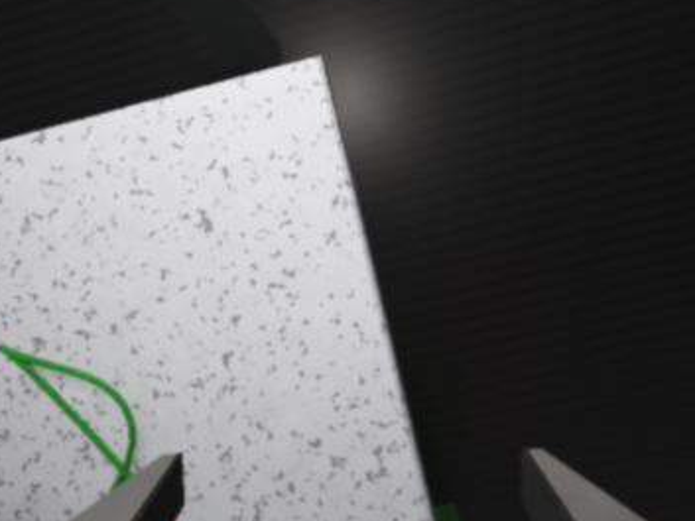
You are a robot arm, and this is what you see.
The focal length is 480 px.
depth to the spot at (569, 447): 1033 mm
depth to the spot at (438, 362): 1021 mm
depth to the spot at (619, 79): 896 mm
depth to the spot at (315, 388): 247 mm
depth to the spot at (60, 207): 240 mm
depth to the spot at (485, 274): 981 mm
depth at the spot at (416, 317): 1007 mm
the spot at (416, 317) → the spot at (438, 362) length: 107 mm
